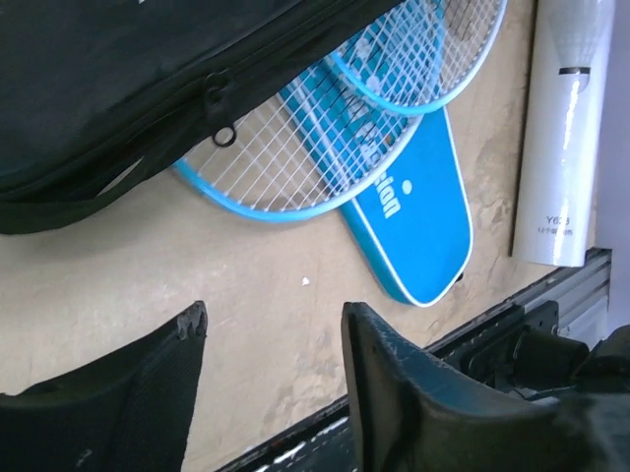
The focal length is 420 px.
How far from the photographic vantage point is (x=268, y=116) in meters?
0.245

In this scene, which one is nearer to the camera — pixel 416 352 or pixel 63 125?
pixel 416 352

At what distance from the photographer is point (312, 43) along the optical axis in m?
0.196

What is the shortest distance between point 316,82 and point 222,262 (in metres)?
0.120

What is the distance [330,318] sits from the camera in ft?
0.975

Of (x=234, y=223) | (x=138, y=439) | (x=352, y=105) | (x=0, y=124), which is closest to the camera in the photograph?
(x=138, y=439)

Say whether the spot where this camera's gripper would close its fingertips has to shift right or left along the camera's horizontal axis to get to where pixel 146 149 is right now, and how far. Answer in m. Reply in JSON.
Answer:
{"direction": "left", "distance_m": 0.055}

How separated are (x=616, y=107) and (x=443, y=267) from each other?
449 mm

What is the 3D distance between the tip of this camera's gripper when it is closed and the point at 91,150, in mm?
90

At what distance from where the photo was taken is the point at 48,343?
187mm

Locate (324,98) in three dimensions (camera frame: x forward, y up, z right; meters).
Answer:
(0.258, 0.083, 0.005)

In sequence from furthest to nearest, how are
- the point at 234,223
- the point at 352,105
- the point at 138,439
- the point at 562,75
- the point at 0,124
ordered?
the point at 562,75 > the point at 352,105 > the point at 234,223 > the point at 0,124 > the point at 138,439

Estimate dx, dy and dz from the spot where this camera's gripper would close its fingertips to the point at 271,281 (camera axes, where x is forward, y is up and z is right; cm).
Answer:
(11.4, -0.2, -1.6)

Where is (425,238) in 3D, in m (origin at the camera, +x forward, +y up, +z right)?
(0.328, -0.002, 0.085)

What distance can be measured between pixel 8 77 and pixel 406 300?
0.268 meters

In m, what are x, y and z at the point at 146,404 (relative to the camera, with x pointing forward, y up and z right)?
(0.089, -0.036, -0.036)

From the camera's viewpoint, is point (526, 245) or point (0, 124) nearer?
point (0, 124)

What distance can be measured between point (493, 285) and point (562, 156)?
14.0 cm

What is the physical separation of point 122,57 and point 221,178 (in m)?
0.085

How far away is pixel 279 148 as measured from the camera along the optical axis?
0.252 meters

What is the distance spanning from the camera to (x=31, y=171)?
0.465 ft

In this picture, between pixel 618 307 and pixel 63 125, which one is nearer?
pixel 63 125

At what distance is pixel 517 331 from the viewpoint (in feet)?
1.502

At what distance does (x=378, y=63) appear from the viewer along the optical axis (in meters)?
0.279

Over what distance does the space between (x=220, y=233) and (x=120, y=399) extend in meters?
0.164

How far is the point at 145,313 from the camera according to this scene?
8.40 inches

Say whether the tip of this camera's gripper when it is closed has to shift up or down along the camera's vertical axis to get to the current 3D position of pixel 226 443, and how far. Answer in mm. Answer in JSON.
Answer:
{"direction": "down", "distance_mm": 100}
